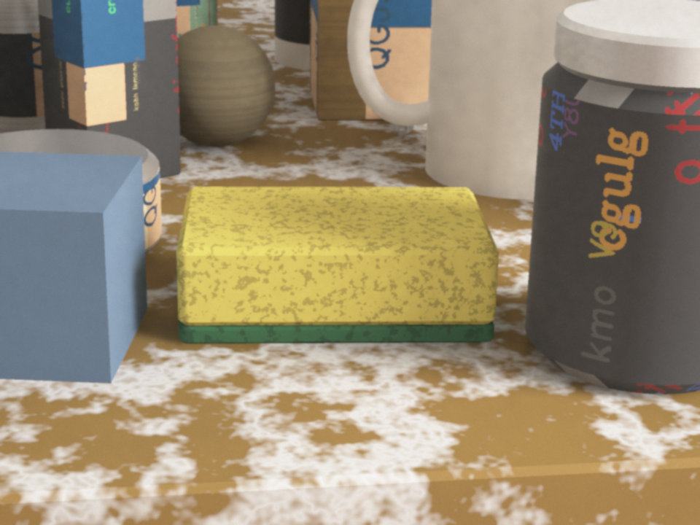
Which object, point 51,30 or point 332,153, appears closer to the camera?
point 51,30

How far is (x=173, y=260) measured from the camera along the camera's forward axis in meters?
0.51

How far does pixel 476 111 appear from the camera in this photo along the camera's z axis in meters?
0.58

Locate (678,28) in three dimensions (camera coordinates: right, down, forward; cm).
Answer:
(9.3, -6.6, 38.7)

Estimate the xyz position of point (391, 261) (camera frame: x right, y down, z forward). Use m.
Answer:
(0.013, 0.000, 0.433)

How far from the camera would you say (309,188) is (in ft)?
1.60

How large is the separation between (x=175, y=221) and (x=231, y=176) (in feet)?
0.21

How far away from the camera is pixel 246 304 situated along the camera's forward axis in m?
0.43

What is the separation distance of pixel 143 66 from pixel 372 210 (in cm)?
16.4

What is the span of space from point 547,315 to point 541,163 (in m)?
0.05

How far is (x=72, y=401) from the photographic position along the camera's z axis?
401 mm

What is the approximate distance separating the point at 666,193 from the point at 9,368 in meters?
0.20

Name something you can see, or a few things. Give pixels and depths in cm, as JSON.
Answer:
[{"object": "ball", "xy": [222, 85], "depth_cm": 62.0}]

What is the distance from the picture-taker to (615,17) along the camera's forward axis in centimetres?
40.0

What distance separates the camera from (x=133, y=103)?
1.917ft

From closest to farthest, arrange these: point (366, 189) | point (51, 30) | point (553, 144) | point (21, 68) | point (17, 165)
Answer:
point (553, 144)
point (17, 165)
point (366, 189)
point (51, 30)
point (21, 68)

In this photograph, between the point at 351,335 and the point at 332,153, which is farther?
the point at 332,153

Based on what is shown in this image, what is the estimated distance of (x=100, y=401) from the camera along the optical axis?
40.1 cm
